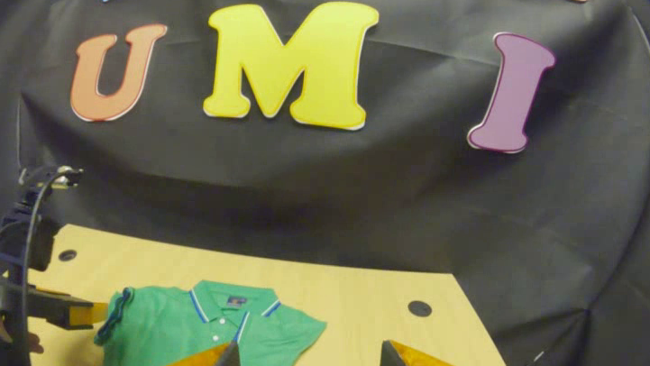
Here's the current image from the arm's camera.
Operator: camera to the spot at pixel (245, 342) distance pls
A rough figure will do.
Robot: Approximately 37 cm.
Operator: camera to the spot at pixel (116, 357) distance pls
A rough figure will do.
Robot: Approximately 27 cm.
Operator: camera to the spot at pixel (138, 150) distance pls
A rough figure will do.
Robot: Approximately 59 cm.
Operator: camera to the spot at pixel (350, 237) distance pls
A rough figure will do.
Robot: Approximately 66 cm.
